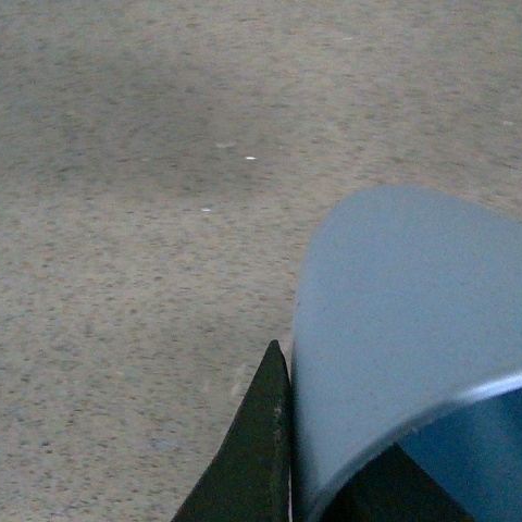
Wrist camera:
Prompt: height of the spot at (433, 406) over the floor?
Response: 20.9 centimeters.

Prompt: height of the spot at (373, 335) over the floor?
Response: 19.2 centimeters.

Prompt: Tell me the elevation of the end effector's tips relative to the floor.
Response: 16.2 centimeters.

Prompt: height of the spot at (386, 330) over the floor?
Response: 19.3 centimeters.

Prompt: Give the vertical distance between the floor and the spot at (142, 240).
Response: 0.0 centimeters.

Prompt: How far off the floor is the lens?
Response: 26.5 centimeters.

